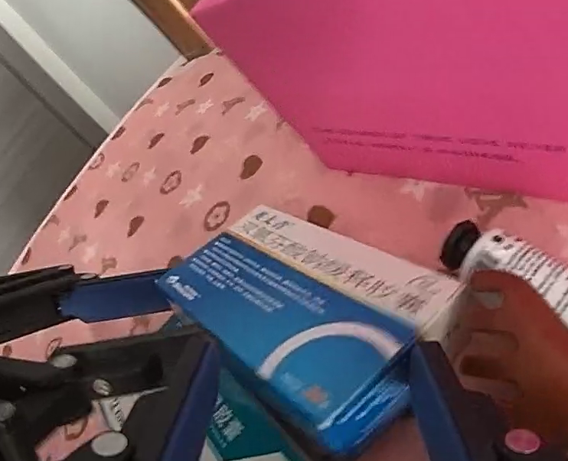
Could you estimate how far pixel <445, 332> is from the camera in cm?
About 12.4 centimeters.
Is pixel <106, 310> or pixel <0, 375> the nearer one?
Pixel <0, 375>.
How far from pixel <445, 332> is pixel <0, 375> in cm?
About 13.2 centimeters.
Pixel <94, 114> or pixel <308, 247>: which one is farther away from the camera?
Pixel <94, 114>.
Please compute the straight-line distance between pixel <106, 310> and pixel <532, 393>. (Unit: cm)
About 16.7 centimeters.
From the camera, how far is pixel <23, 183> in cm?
About 129.4 centimeters.
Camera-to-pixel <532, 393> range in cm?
About 10.0 centimeters.
